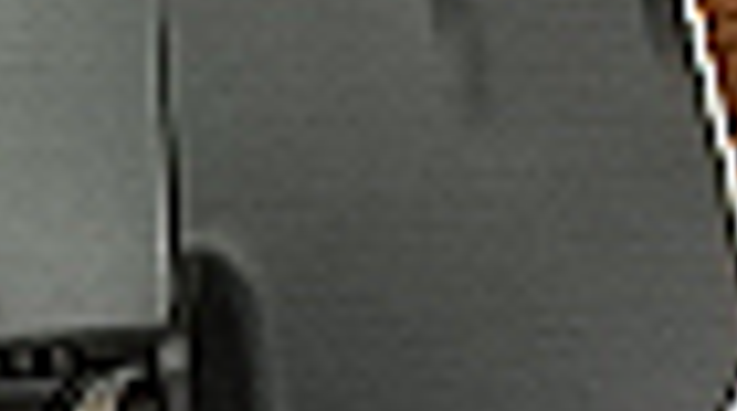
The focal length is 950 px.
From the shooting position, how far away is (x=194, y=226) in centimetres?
43.1

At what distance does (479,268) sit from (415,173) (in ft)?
0.155

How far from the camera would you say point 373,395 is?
1.367 ft

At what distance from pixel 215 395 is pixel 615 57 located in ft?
0.724

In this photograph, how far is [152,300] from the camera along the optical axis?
1.436 ft

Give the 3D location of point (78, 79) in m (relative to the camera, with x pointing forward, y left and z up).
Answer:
(0.455, 0.143, 0.062)

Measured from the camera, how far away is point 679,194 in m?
0.420

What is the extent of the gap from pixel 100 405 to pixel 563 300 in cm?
19.3

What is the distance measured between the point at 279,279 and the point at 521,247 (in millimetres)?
102

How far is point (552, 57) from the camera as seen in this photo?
1.390ft

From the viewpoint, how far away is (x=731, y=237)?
16.56 inches

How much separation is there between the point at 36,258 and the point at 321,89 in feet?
0.537

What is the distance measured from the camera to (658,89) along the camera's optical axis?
422mm

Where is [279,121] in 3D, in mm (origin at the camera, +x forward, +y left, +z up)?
(430, 40, 38)

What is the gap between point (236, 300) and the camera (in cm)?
42.4

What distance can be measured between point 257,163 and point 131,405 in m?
0.123

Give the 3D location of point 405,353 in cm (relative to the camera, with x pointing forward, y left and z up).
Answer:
(41.8, -1.4, -6.1)

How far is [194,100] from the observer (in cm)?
43.7
